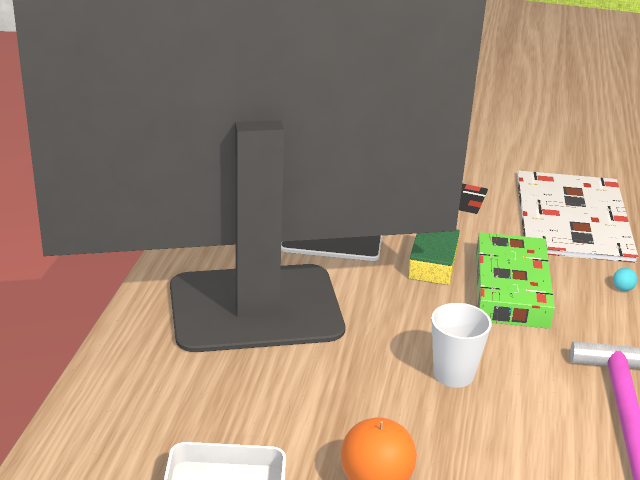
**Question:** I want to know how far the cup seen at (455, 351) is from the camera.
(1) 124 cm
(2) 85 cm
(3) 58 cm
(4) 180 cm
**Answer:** (1)

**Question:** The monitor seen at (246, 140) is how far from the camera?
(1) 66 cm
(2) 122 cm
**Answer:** (2)

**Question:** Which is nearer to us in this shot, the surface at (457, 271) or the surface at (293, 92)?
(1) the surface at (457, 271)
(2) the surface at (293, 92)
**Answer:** (2)

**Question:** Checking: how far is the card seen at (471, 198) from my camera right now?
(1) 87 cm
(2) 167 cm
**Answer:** (2)

